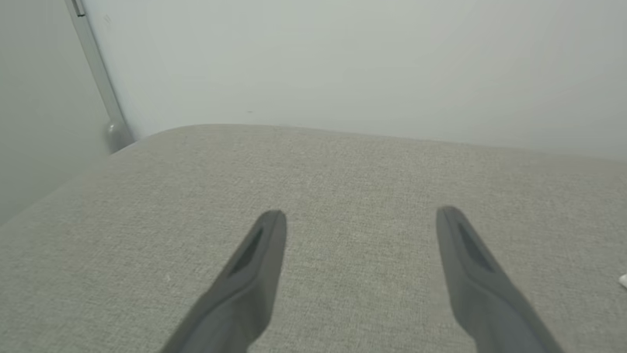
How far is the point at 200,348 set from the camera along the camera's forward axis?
0.225 feet

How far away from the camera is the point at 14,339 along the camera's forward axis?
231 millimetres

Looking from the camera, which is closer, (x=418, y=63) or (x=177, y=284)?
(x=177, y=284)

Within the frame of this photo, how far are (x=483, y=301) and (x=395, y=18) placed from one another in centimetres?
53.4

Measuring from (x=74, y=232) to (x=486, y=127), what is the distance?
52.4 centimetres

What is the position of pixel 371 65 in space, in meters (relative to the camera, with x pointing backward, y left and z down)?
(-0.580, -0.089, -0.169)

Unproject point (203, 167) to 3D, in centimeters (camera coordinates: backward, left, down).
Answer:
(-38.5, 10.2, -0.8)

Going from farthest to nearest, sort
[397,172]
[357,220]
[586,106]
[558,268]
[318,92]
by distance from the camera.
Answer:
[318,92], [586,106], [397,172], [357,220], [558,268]

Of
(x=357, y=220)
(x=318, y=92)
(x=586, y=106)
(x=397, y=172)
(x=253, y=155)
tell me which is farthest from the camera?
(x=318, y=92)

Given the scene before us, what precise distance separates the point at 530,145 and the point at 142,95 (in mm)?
693

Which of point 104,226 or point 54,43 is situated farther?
point 54,43

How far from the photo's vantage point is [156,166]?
0.40 meters

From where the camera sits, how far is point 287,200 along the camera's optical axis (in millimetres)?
315

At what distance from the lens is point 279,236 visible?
0.10m

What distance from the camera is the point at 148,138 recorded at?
0.49 meters

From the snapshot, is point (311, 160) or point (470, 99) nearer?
point (311, 160)

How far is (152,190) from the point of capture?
13.92 inches

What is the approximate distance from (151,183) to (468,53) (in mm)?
433

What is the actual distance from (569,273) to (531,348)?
0.20 m

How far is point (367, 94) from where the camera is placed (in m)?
0.61

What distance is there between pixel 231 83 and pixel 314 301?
0.54 m

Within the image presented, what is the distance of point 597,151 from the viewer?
51.2 cm

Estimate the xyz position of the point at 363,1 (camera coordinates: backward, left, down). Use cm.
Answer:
(-53.9, -7.0, -24.7)
